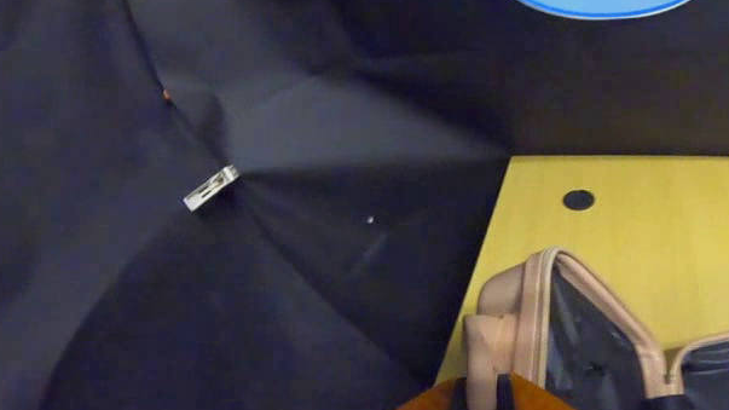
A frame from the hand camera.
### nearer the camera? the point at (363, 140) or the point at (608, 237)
point at (608, 237)

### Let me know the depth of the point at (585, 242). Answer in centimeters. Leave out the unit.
44.4

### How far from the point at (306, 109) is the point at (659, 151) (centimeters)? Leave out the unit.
56.0

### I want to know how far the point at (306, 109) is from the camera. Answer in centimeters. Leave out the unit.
56.2

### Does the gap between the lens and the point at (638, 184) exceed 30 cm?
yes

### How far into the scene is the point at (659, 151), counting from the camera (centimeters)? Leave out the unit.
48.9

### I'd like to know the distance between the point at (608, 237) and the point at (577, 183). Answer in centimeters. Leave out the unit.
14.1

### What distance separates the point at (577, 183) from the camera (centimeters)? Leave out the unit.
54.1

